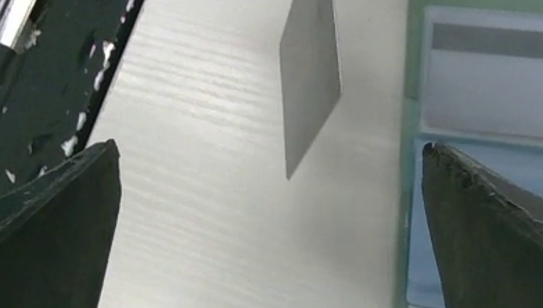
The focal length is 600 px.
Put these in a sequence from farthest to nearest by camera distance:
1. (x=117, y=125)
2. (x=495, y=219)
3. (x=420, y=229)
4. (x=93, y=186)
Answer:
(x=117, y=125)
(x=420, y=229)
(x=93, y=186)
(x=495, y=219)

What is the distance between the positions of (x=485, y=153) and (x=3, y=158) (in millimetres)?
215

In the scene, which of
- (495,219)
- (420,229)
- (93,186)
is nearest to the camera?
(495,219)

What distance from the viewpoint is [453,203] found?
123 mm

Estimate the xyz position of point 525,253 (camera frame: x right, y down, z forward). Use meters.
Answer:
(0.037, 0.014, 0.089)

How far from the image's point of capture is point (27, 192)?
10.9 cm

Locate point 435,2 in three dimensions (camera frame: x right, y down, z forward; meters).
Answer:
(0.078, -0.072, 0.276)

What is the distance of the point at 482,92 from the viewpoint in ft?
0.869

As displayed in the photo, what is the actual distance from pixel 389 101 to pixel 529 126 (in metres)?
0.061

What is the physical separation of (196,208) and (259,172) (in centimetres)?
3.2

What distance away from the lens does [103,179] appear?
13.6cm

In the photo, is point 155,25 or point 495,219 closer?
point 495,219

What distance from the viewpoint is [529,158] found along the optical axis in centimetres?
25.9

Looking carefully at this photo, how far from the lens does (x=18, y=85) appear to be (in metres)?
0.282

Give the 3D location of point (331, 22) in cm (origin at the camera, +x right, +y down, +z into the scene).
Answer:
(1.9, -4.1, 18.2)

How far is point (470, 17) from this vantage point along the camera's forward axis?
0.889 ft

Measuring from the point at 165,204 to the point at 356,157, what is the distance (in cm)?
8.7

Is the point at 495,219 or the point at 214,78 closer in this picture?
the point at 495,219

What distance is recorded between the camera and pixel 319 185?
0.268 metres

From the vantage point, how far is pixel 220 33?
0.285 m

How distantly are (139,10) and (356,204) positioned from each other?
0.140 meters

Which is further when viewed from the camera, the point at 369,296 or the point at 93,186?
the point at 369,296

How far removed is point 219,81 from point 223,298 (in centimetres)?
9.7
